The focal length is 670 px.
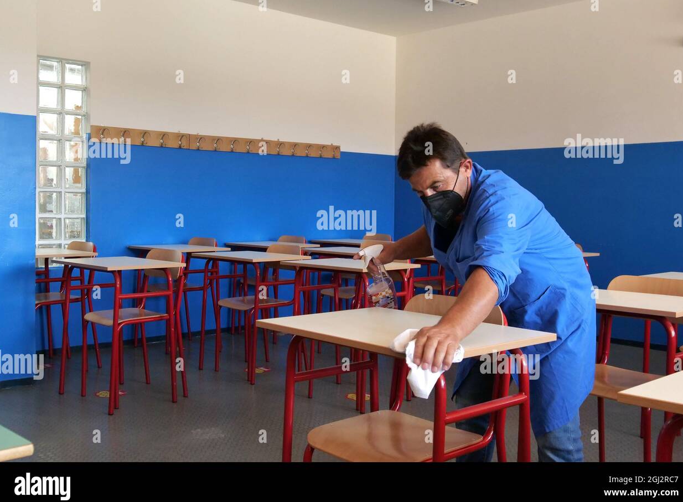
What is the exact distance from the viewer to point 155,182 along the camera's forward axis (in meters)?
5.62

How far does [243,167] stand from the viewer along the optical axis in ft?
20.5

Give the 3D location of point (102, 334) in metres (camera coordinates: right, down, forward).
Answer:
(-1.87, 0.65, 5.29)

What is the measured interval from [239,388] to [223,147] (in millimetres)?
2657

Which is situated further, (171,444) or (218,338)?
(218,338)

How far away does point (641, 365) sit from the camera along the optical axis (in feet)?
16.4

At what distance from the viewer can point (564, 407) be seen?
6.09ft

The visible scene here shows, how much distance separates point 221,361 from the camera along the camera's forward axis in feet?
16.0

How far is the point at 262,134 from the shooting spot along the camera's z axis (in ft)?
21.0

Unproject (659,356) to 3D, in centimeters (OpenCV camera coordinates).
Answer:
(256, 85, 541)

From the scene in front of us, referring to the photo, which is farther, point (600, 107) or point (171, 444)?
point (600, 107)

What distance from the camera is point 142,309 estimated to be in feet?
13.6

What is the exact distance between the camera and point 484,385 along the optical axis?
6.77 ft

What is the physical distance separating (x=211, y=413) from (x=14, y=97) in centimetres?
227

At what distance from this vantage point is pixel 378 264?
2367mm

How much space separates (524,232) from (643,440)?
1.73m

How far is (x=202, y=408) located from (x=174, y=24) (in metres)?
3.49

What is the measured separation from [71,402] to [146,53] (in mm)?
3024

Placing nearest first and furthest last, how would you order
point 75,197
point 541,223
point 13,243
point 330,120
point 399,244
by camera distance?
point 541,223 → point 399,244 → point 13,243 → point 75,197 → point 330,120

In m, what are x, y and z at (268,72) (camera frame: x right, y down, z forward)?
(-0.70, -1.70, 6.41)

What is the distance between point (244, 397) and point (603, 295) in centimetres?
209

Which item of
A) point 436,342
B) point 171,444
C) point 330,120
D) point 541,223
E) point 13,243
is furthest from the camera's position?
point 330,120

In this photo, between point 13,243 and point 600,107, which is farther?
point 600,107
